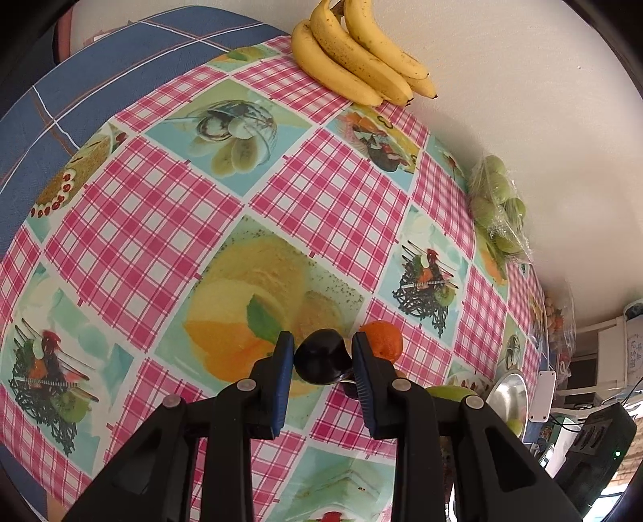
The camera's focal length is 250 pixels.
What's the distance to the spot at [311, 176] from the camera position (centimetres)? 20.4
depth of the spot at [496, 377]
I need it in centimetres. 27.0
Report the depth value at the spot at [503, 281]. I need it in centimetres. 31.7
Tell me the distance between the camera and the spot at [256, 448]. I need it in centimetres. 13.4
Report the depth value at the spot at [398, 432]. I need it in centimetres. 6.3
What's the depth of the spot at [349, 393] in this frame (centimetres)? 16.0
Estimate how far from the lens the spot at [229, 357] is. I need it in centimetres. 14.4
